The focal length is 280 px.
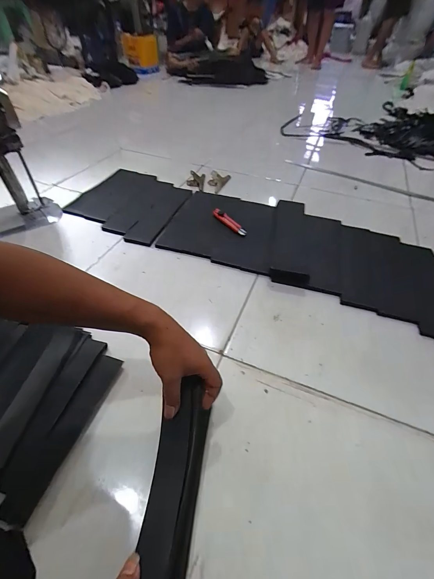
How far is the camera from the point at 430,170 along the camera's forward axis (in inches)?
47.74

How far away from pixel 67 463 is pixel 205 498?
20.8 cm

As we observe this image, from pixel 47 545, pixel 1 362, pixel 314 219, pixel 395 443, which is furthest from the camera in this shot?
pixel 314 219

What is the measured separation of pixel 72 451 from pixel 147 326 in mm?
245

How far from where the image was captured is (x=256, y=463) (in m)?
0.41

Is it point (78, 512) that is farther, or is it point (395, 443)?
point (395, 443)

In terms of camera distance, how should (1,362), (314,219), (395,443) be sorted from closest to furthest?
(395,443) < (1,362) < (314,219)

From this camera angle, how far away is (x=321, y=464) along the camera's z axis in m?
0.41

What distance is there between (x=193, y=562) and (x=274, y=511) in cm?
11.8

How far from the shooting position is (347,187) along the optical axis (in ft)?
3.63

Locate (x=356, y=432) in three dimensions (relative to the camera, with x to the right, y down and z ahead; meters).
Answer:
(0.224, 0.230, 0.442)

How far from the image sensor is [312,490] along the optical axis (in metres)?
0.39

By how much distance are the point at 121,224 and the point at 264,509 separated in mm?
807

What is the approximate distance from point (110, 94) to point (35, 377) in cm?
223.5

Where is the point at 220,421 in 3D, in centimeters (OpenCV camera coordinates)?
(0.6, 21.7, 45.3)

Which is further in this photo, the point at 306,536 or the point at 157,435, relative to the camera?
the point at 157,435

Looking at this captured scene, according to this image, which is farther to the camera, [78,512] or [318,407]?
[318,407]

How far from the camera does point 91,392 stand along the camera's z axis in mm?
475

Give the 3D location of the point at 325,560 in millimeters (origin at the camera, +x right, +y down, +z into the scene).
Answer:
(134, 335, 340)

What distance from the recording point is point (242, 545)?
352 millimetres

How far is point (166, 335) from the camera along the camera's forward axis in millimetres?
358

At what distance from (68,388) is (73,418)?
0.05m

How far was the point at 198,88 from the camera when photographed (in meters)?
2.40
